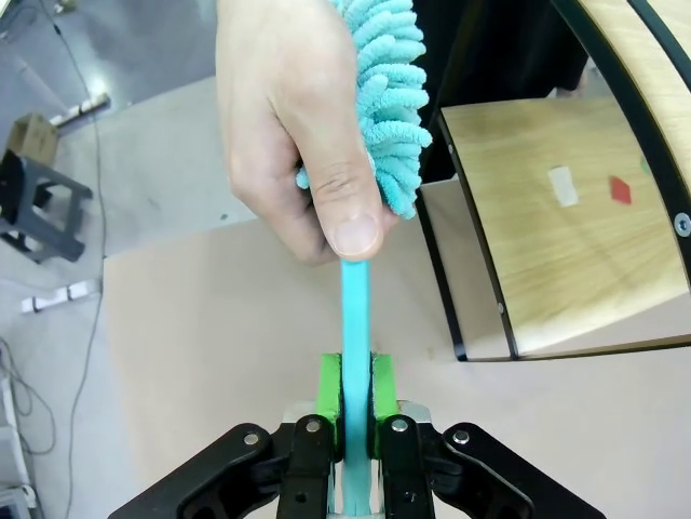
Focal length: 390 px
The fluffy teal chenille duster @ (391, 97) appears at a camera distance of 13 cm.
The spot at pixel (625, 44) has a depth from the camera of 10 cm.
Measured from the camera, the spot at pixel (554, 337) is 25 cm away.
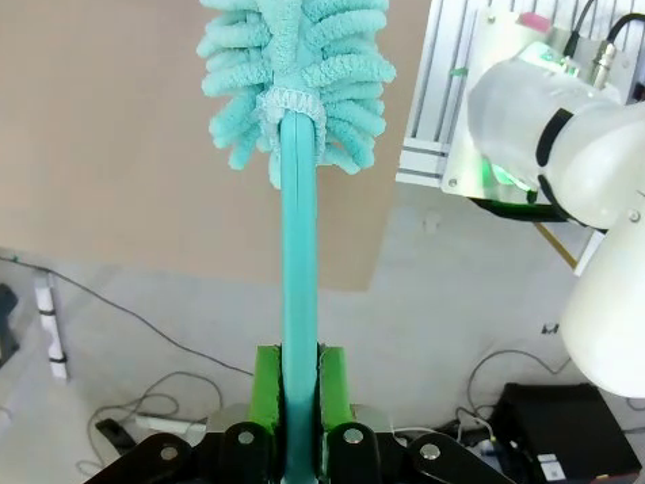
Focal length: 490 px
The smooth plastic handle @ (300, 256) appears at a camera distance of 13 cm.
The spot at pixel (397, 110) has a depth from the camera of 44 cm.
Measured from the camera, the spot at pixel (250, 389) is 175 cm away.
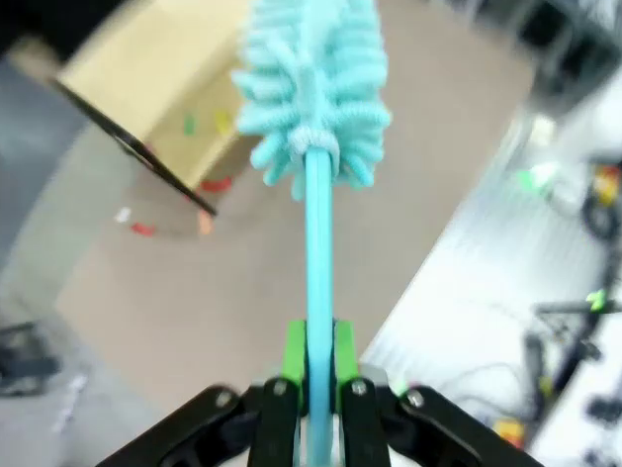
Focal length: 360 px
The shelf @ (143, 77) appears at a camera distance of 37 cm.
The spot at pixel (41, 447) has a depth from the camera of 141 cm.
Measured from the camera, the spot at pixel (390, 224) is 68 cm away.
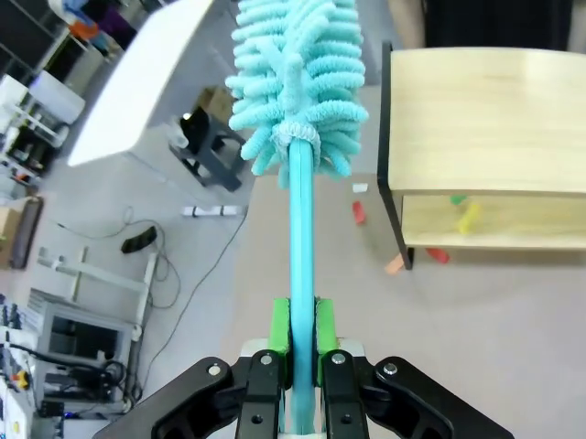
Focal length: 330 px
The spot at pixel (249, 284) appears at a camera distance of 74 cm.
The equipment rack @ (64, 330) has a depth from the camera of 166 cm.
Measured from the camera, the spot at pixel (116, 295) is 209 cm away.
